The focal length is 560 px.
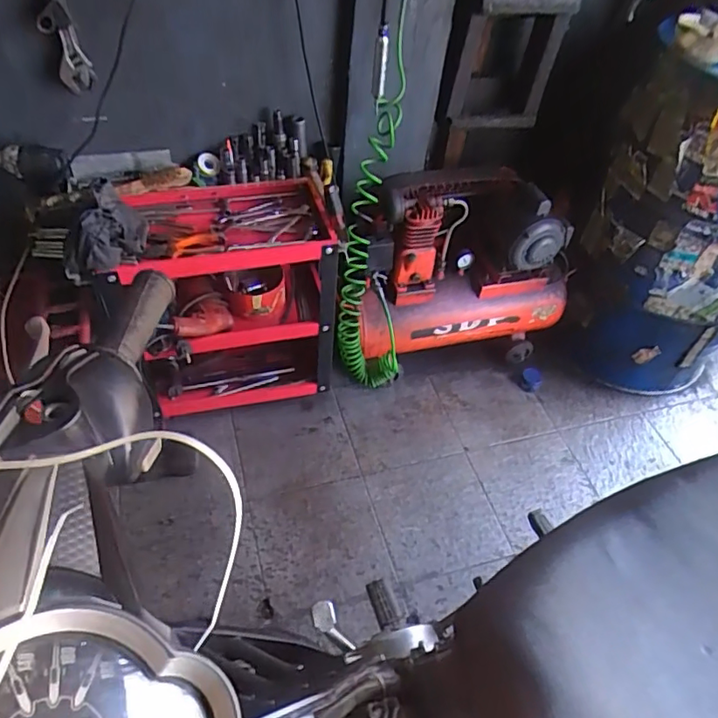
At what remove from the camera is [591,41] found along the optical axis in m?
1.424

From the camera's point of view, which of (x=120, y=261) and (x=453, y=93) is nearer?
(x=120, y=261)

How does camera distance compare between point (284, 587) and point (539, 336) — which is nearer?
point (284, 587)

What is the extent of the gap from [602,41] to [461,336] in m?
0.837

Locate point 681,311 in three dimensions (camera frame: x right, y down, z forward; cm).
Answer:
(83.2, -12.3, 144.1)

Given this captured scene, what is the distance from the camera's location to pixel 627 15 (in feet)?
4.557

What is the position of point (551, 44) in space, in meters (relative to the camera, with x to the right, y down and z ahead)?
(0.439, -0.715, 1.274)

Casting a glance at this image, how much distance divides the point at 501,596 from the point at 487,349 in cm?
117.0

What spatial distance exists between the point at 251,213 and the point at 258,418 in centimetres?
54.7

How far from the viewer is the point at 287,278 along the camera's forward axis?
4.445 ft

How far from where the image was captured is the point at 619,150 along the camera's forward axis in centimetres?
137.0

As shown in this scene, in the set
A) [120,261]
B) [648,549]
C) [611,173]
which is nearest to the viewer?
[648,549]

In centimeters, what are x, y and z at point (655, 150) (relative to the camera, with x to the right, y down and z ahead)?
(68.4, -48.1, 128.9)

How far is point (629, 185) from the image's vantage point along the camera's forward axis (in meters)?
1.378

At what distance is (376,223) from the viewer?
53.63 inches

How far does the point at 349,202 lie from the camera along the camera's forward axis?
1.311 meters

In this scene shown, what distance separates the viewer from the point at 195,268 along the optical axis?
1.138 m

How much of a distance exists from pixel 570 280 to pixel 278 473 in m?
0.968

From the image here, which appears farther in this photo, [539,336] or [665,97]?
[539,336]

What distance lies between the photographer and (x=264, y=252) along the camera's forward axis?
1175mm

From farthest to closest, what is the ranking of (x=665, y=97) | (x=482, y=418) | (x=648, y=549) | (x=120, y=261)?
(x=482, y=418) → (x=665, y=97) → (x=120, y=261) → (x=648, y=549)

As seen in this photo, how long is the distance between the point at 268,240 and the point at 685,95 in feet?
3.100

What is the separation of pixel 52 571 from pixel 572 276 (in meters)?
1.551
